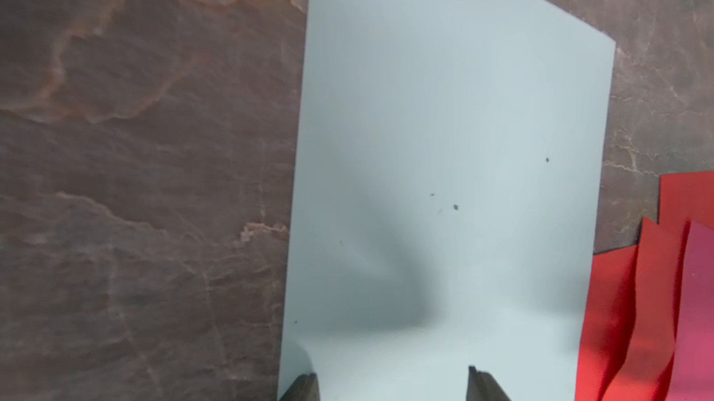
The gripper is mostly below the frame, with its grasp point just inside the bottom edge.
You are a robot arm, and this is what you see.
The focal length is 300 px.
| pre-approach gripper alignment for the light blue paper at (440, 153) | Right by 2.0 cm, up by 6.1 cm. |
| the light blue paper depth along approach from the fingertips | 4.8 cm. |
